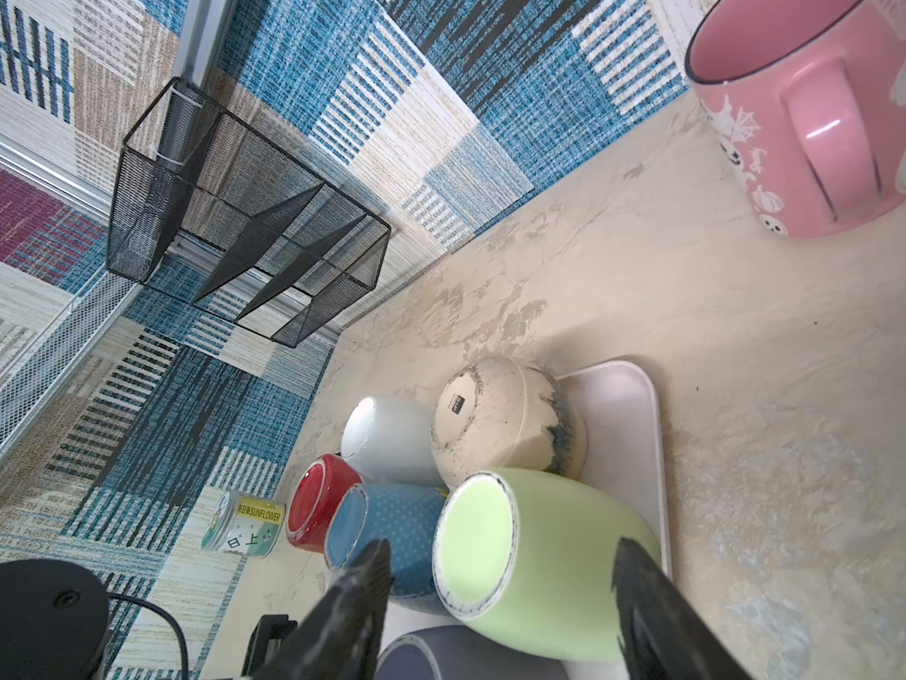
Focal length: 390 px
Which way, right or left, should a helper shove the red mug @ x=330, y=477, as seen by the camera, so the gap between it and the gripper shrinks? Right.
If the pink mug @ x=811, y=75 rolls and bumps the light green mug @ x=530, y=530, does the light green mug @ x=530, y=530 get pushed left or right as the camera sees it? Left.
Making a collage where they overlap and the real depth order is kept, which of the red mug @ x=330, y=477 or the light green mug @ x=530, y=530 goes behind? The red mug.
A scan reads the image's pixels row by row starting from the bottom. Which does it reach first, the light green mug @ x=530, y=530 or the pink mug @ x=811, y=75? The light green mug.
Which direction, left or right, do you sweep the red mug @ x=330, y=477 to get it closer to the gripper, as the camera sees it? Right.
